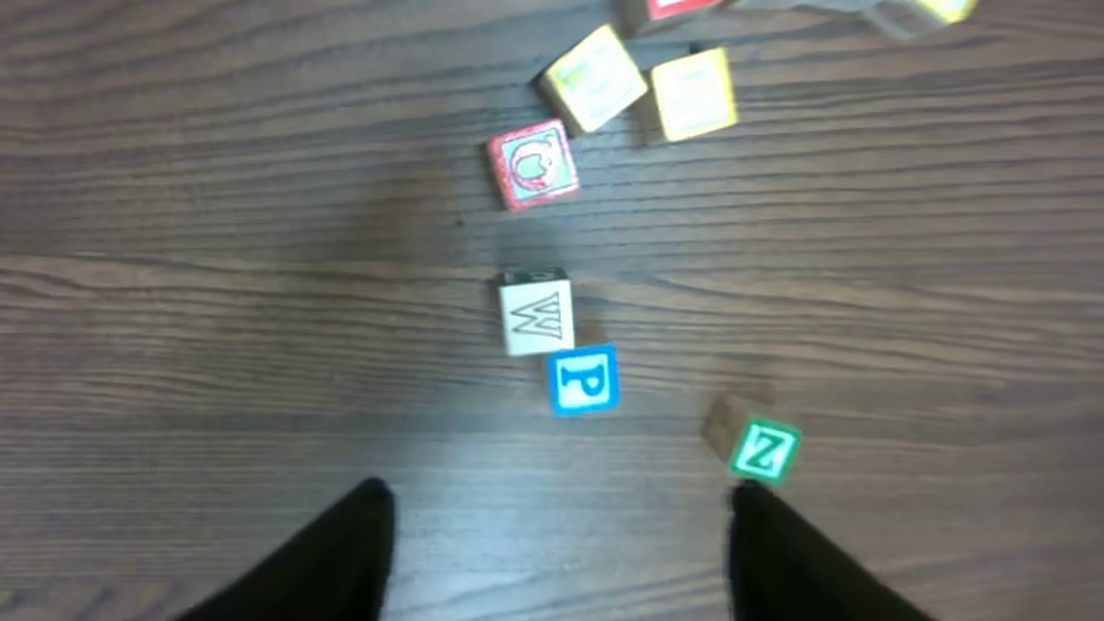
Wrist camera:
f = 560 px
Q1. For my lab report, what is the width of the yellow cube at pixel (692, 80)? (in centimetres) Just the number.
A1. 3.1

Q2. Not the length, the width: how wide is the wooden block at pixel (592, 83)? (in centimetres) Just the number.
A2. 3.4

